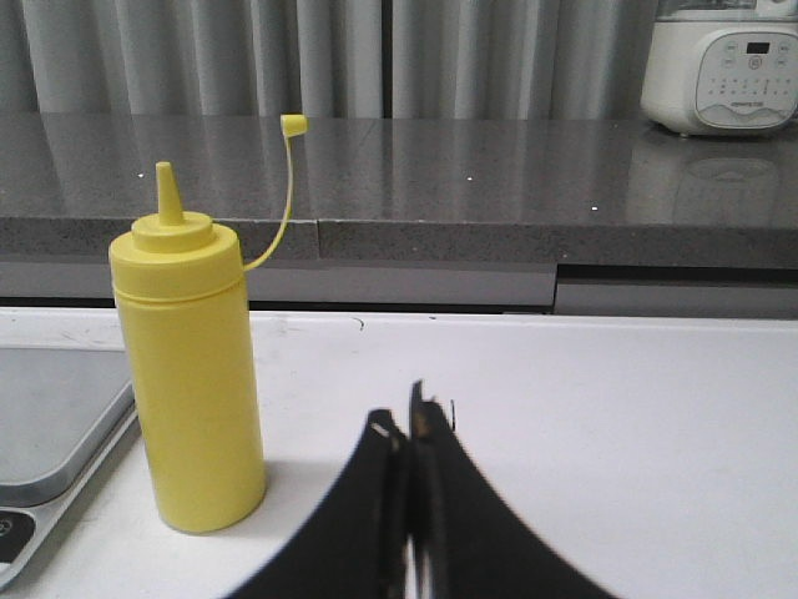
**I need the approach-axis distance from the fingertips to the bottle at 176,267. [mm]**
~174 millimetres

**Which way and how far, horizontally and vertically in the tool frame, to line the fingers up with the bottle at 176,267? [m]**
Left: 0.107 metres, then down: 0.023 metres

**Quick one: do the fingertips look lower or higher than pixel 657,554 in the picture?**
Higher

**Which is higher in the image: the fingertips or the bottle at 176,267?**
The bottle at 176,267

